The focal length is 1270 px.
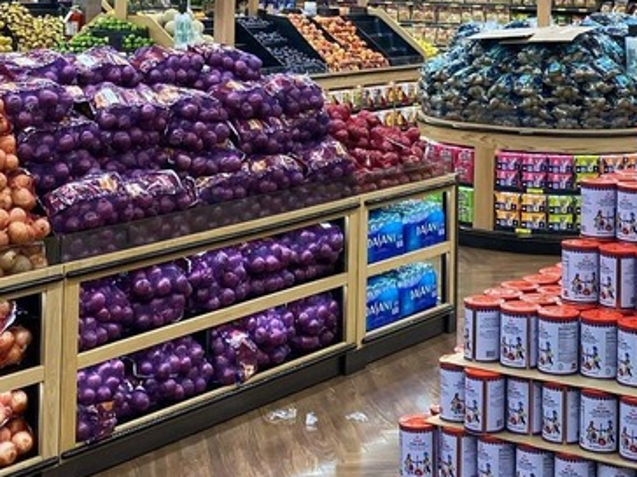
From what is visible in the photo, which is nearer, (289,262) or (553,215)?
(289,262)

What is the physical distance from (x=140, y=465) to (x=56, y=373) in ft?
1.69

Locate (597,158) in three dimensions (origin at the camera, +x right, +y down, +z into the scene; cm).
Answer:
(174, -50, 780)

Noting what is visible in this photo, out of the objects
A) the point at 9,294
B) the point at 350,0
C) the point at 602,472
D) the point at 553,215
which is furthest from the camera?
the point at 350,0

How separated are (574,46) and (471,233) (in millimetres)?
1392

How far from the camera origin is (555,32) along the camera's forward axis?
805 cm

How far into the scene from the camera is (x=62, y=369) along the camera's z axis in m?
4.28

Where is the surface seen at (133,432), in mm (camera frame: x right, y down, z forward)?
(-644, 683, 4576)

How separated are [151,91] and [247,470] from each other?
1527mm

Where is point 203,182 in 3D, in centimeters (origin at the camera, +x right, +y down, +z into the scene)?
(-44, -22, 495)

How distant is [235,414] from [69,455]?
0.83m

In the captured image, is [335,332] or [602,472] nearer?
[602,472]

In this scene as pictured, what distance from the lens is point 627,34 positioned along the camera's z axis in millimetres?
8515

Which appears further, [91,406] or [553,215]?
[553,215]

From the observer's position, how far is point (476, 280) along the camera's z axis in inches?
288

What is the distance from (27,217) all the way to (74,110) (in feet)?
1.91

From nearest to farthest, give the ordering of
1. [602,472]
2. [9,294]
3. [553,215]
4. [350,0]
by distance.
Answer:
[602,472] → [9,294] → [553,215] → [350,0]

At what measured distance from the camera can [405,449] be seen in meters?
3.07

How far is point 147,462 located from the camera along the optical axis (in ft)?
15.0

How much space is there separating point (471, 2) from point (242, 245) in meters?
10.2

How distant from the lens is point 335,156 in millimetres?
5498

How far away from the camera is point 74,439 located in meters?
4.35

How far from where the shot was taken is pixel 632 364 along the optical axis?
8.96 ft
